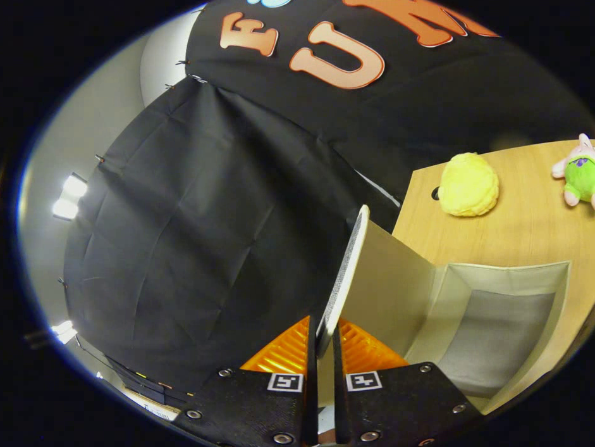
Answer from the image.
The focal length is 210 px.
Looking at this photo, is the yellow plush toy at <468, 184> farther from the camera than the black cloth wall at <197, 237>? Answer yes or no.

No.

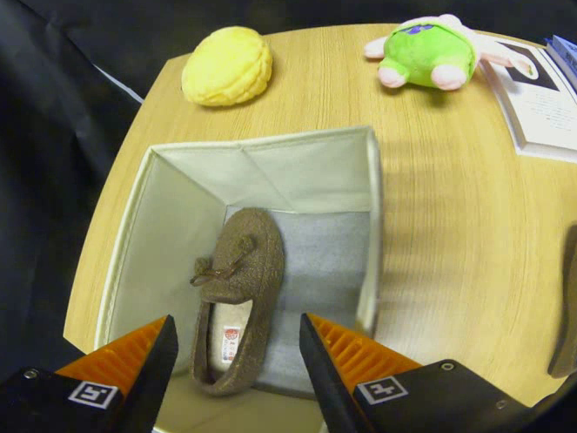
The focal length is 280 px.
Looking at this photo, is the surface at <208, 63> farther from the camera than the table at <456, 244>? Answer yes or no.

Yes.

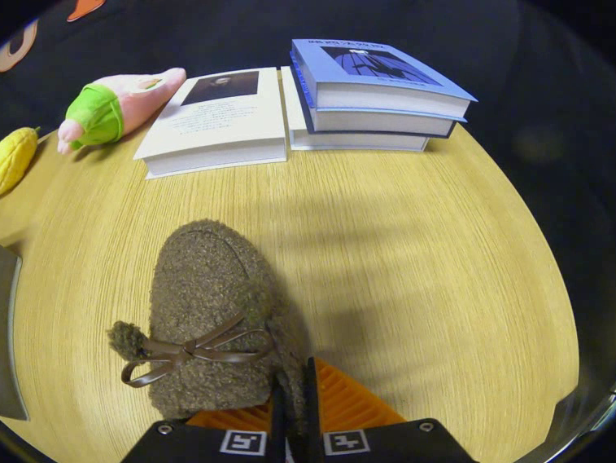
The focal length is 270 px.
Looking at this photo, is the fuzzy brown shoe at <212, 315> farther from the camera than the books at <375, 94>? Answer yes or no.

No.

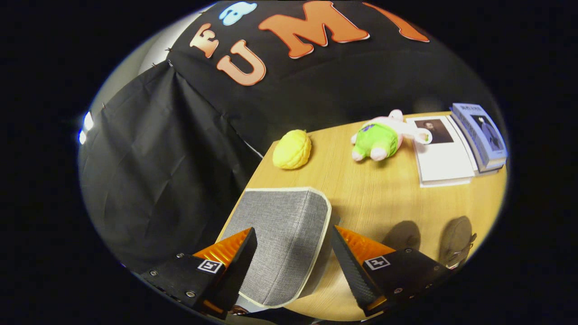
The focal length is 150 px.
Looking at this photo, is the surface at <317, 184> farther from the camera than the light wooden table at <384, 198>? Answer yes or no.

Yes.

